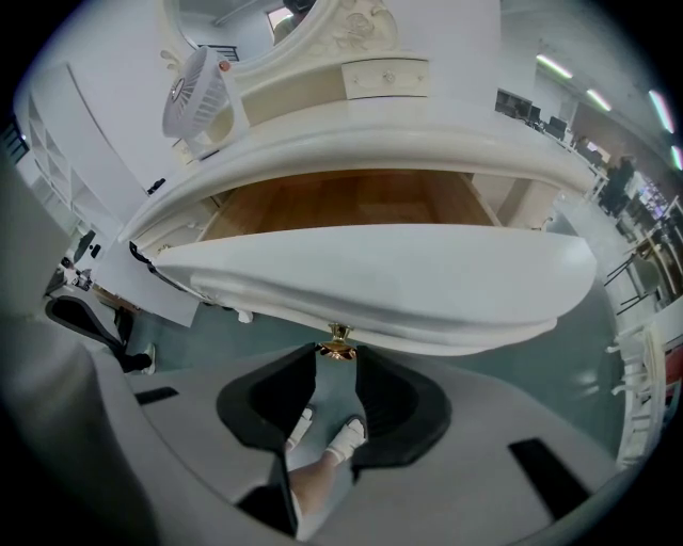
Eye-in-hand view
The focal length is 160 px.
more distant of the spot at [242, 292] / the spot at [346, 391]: The spot at [346, 391].
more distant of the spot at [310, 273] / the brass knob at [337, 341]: The brass knob at [337, 341].
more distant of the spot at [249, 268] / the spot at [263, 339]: The spot at [263, 339].
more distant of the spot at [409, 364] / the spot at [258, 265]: The spot at [258, 265].
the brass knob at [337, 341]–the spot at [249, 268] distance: 8 centimetres.
